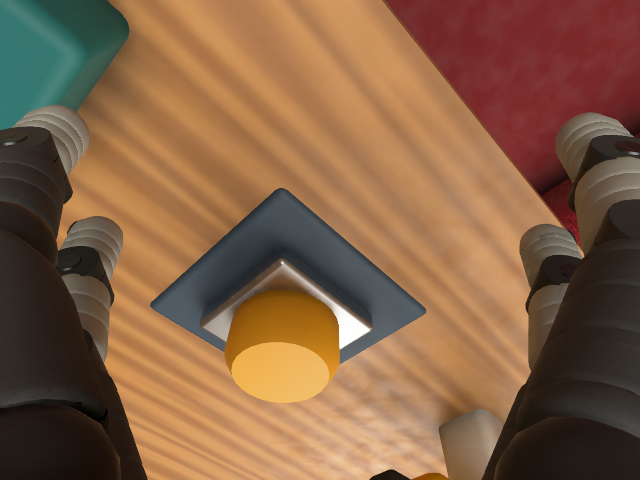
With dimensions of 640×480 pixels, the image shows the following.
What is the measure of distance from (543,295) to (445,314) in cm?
21.5

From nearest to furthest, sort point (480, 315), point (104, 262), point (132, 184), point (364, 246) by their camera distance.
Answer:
point (104, 262), point (132, 184), point (364, 246), point (480, 315)

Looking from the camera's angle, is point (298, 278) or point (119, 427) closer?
point (119, 427)

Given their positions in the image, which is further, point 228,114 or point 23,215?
point 228,114

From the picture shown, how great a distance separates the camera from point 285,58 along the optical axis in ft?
0.720

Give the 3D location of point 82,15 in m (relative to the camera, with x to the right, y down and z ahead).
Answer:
(-0.099, -0.094, 0.183)

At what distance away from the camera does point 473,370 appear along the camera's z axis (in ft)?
1.194

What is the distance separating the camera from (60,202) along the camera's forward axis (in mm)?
95

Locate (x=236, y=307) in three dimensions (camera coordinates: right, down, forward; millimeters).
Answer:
(-57, 46, 297)

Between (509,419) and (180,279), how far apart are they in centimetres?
25.7

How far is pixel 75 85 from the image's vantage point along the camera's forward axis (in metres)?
0.190

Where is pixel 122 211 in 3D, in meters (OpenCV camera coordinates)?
(-0.125, -0.018, 0.277)

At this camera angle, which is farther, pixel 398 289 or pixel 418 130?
pixel 398 289

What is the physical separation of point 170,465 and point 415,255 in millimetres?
369

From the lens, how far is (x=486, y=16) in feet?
2.790

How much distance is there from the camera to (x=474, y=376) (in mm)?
369

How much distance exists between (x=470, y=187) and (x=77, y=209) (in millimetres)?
243

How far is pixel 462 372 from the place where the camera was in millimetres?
366

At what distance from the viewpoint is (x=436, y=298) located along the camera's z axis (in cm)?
31.6

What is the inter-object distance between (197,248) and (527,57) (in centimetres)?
87.1

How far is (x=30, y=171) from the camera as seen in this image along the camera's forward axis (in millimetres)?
90

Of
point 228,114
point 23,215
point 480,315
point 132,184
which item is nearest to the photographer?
point 23,215

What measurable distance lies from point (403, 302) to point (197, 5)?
22.3cm
